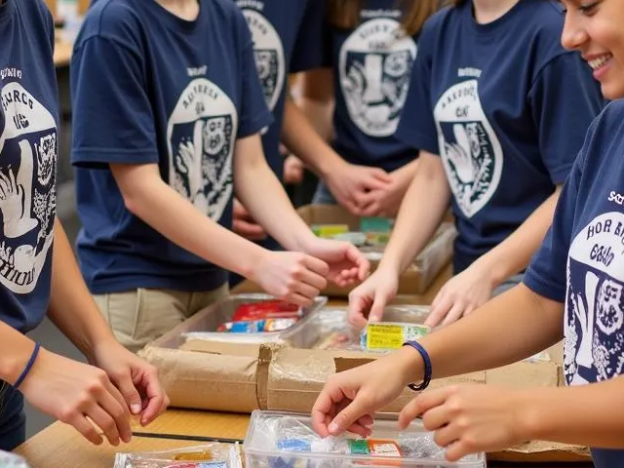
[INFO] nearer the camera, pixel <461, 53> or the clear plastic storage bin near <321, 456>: The clear plastic storage bin near <321, 456>
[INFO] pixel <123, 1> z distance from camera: 3.05 metres
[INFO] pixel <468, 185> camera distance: 3.20 metres
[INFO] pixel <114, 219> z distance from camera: 3.12 metres
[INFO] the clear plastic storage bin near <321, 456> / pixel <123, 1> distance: 0.99 metres
